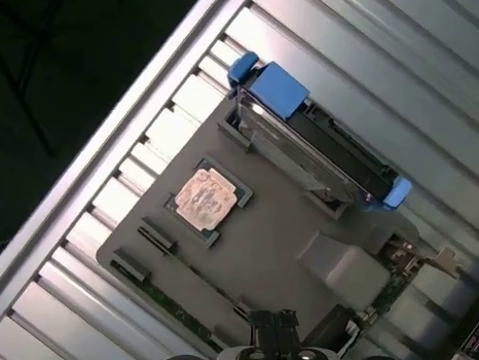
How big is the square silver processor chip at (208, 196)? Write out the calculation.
Physical span ≈ 5.1 cm
Opposite edges: (187, 222), (225, 177)
Apparent span = √((225 − 187)² + (222 − 177)²) = 59 px
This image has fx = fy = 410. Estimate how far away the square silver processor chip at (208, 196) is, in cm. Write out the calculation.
Distance from the camera = focal length × physical span ÷ apparent span = 410 × 5.1 ÷ 59 = 35.4 cm
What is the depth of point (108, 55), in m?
1.199
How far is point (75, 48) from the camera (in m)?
1.202
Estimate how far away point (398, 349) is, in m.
0.372
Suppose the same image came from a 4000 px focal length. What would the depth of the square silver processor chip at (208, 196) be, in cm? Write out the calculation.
Distance from the camera = focal length × physical span ÷ apparent span = 4000 × 5.1 ÷ 59 = 345.8 cm
